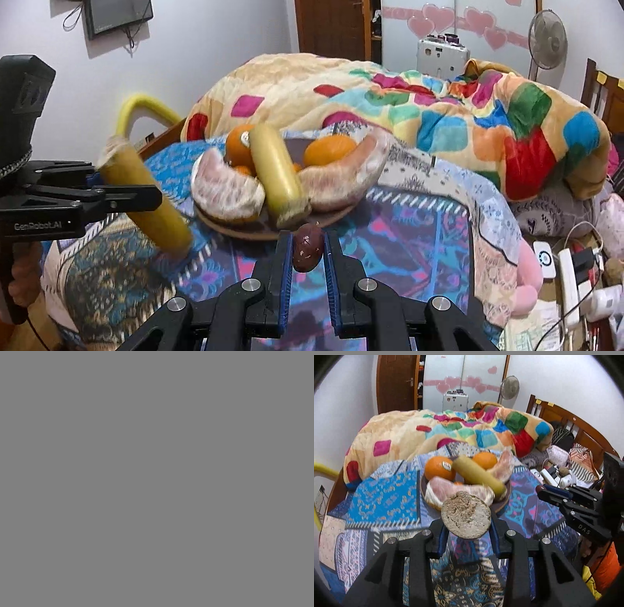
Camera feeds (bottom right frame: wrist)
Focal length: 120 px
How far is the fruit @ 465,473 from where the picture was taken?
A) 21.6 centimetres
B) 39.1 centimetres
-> A
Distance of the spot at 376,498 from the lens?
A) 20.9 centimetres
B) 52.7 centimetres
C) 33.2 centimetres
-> A
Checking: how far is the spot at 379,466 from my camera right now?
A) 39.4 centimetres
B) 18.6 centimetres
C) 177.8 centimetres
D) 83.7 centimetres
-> A
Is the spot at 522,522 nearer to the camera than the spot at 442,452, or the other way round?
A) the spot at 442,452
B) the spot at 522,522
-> B
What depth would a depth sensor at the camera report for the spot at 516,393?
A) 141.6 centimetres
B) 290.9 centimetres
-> A
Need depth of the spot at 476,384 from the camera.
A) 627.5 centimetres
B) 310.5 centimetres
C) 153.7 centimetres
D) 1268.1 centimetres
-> C
